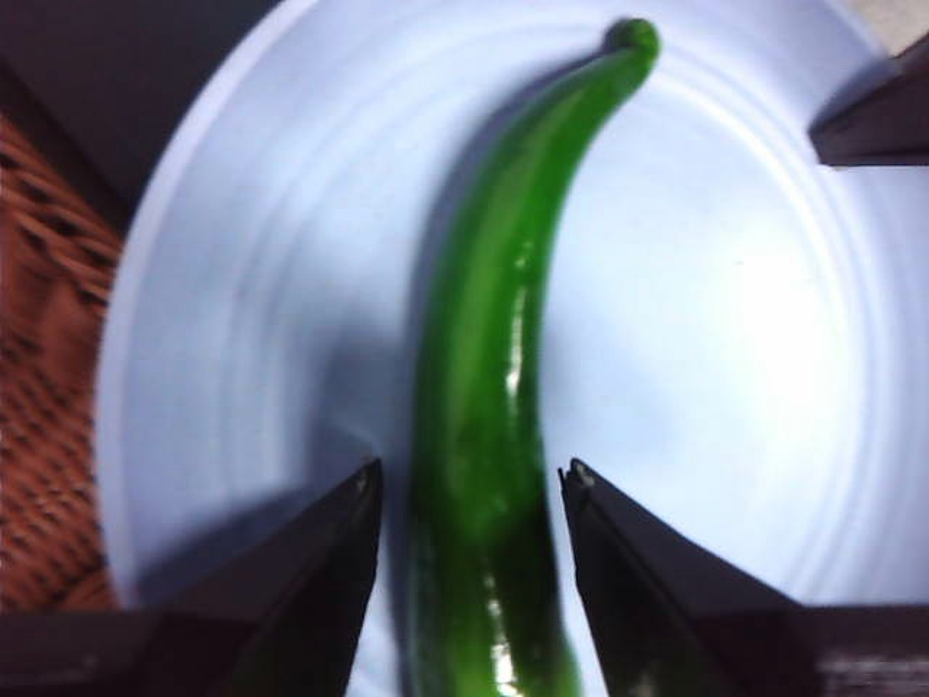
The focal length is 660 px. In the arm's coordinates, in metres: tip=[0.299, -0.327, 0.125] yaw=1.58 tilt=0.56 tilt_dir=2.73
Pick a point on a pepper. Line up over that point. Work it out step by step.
Pepper: pixel (485, 616)
Where the gripper would land: (474, 482)
Offset right in the image ≈ 0.001 m
Offset up in the image ≈ -0.024 m
Image right, in the arm's axes = (cos(yaw), sin(yaw)) = (cos(1.58), sin(1.58)) = (-0.009, 1.000)
Image up, in the arm's axes = (-sin(yaw), cos(yaw)) = (-1.000, -0.009)
Move = offset right × image right + offset up × image up = 0.001 × (-0.009, 1.000) + (-0.024) × (-1.000, -0.009) = (0.024, 0.001) m
Goal = tip + move = (0.299, -0.327) + (0.024, 0.001) = (0.323, -0.326) m
Distance to move = √(0.024² + 0.001²) = 0.024 m
Already lined up (within 0.02 m)? 0.024 ≥ 0.02, so no
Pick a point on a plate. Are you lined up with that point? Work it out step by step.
Plate: pixel (736, 315)
Where the gripper would land: (474, 482)
Offset right in the image ≈ 0.084 m
Offset up in the image ≈ 0.044 m
Image right, in the arm's axes = (cos(yaw), sin(yaw)) = (cos(1.58), sin(1.58)) = (-0.009, 1.000)
Image up, in the arm's axes = (-sin(yaw), cos(yaw)) = (-1.000, -0.009)
Move = offset right × image right + offset up × image up = 0.084 × (-0.009, 1.000) + 0.044 × (-1.000, -0.009) = (-0.045, 0.084) m
Goal = tip + move = (0.299, -0.327) + (-0.045, 0.084) = (0.254, -0.243) m
Distance to move = √((-0.045)² + 0.084²) = 0.095 m
Lined up (within 0.02 m)? 0.095 ≥ 0.02, so no
